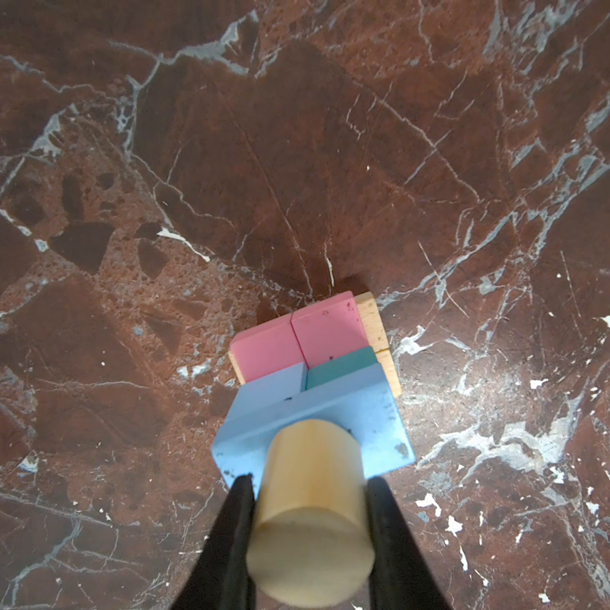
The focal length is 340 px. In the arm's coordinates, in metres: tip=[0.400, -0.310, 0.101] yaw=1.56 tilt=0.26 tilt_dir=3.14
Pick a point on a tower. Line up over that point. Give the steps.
Tower: pixel (295, 338)
Spot straight below the gripper: (319, 502)
Gap right in the picture ≈ -0.010 m
Gap up in the picture ≈ 0.025 m
Picture right, in the arm's axes = (cos(yaw), sin(yaw)) = (cos(1.56), sin(1.56)) = (0.011, 1.000)
Picture up, in the arm's axes = (-sin(yaw), cos(yaw)) = (-1.000, 0.011)
Move = gap right * picture right + gap up * picture up = -0.010 * (0.011, 1.000) + 0.025 * (-1.000, 0.011) = (-0.025, -0.010) m
New position = tip + move = (0.400, -0.310) + (-0.025, -0.010) = (0.375, -0.320) m
Length of the move = sqrt((-0.025)^2 + (-0.010)^2) = 0.027 m
Lined up before the move (within 0.02 m)? 0.027 >= 0.02, so no
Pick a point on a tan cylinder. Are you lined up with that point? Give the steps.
Tan cylinder: pixel (312, 507)
Spot straight below the gripper: (319, 502)
Gap right in the picture ≈ -0.001 m
Gap up in the picture ≈ 0.013 m
Picture right, in the arm's axes = (cos(yaw), sin(yaw)) = (cos(1.56), sin(1.56)) = (0.011, 1.000)
Picture up, in the arm's axes = (-sin(yaw), cos(yaw)) = (-1.000, 0.011)
Move = gap right * picture right + gap up * picture up = -0.001 * (0.011, 1.000) + 0.013 * (-1.000, 0.011) = (-0.013, -0.001) m
New position = tip + move = (0.400, -0.310) + (-0.013, -0.001) = (0.387, -0.311) m
Length of the move = sqrt((-0.013)^2 + (-0.001)^2) = 0.013 m
Lined up (within 0.02 m)? 0.013 < 0.02, so yes
